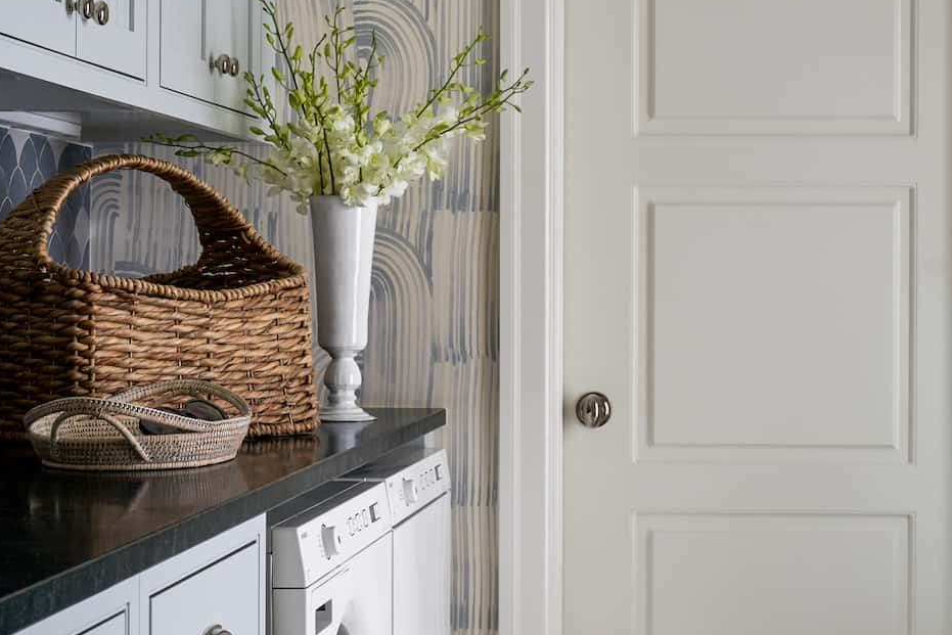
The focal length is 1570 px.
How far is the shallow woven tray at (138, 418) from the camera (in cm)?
181.6
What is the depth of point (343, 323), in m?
2.594
